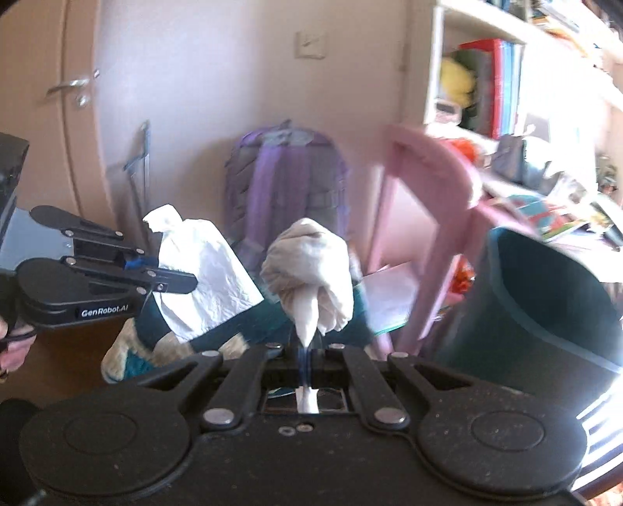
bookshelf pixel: column 479, row 78
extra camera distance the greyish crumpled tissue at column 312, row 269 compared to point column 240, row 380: 4.2 cm
